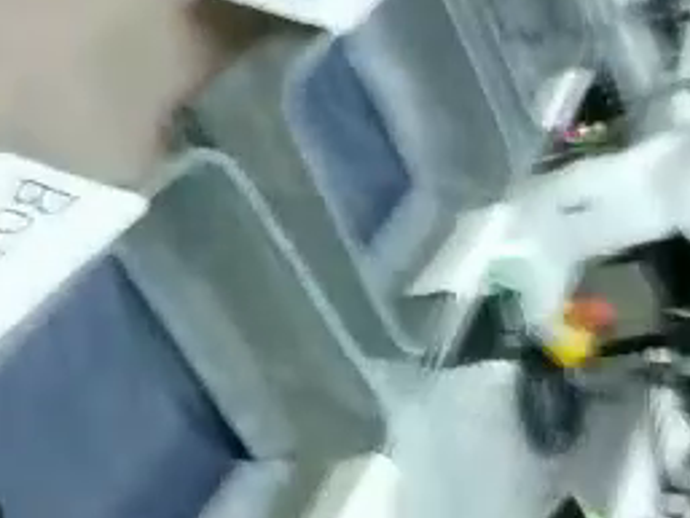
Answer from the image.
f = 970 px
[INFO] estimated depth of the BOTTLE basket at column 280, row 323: 57 cm.
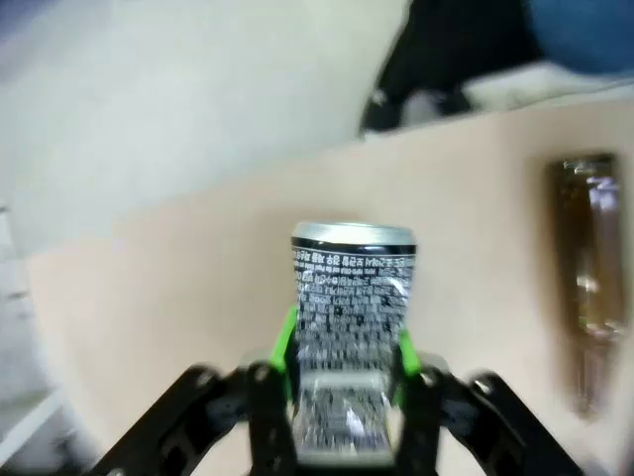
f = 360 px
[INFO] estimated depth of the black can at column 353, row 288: 12 cm.
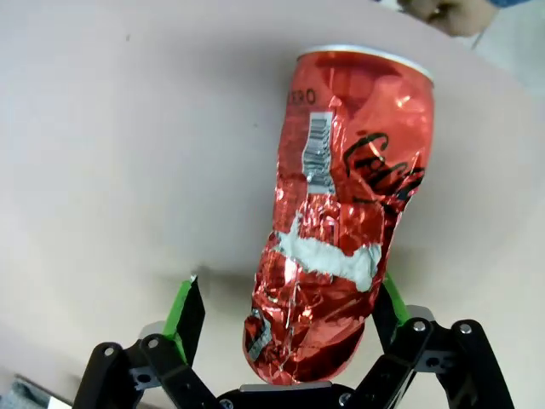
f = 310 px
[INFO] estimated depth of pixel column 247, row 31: 10 cm.
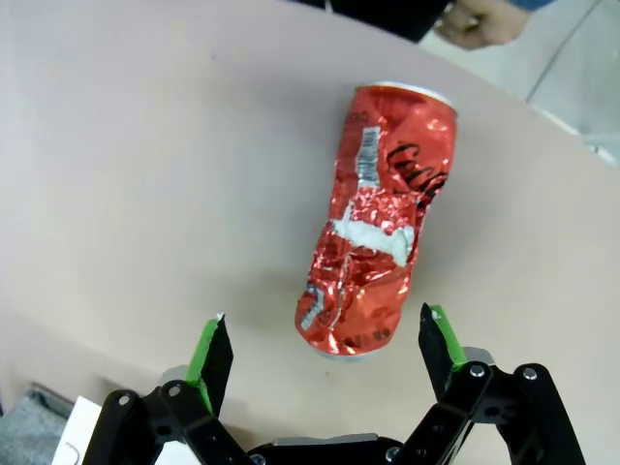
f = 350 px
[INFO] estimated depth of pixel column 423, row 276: 15 cm.
